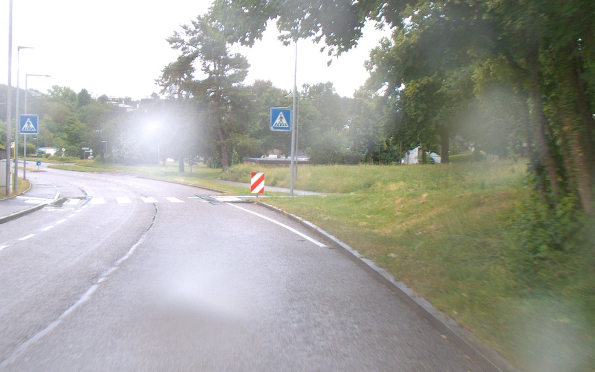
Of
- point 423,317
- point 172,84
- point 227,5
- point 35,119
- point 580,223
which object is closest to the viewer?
point 423,317

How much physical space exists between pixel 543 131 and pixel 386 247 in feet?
9.41

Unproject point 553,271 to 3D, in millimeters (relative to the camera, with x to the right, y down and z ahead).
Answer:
(2914, 931, 7895)

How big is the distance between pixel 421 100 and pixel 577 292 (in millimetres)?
42891

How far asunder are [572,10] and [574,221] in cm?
253

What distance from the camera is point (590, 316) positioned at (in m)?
6.05

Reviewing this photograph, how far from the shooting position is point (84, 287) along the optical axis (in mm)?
8209

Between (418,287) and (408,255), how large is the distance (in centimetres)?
211

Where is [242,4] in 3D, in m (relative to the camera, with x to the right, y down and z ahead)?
(-0.98, -3.08, 12.02)

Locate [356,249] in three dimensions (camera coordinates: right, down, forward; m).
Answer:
(0.96, 0.99, 11.15)

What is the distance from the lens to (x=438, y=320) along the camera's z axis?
21.8 ft

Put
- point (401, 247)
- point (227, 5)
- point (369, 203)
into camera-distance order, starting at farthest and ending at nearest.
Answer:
point (369, 203) → point (227, 5) → point (401, 247)

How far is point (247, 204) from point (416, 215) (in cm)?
981

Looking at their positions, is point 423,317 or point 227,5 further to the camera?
point 227,5

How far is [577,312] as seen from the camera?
640 cm

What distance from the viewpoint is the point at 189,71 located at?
259 ft

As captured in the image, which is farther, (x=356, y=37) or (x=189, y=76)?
(x=189, y=76)

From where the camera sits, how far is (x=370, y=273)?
30.9ft

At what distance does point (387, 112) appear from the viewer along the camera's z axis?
161 ft

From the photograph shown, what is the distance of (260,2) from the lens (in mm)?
10425

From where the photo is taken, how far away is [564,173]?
30.7ft

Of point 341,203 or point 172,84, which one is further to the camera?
point 172,84

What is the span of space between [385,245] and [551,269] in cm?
349
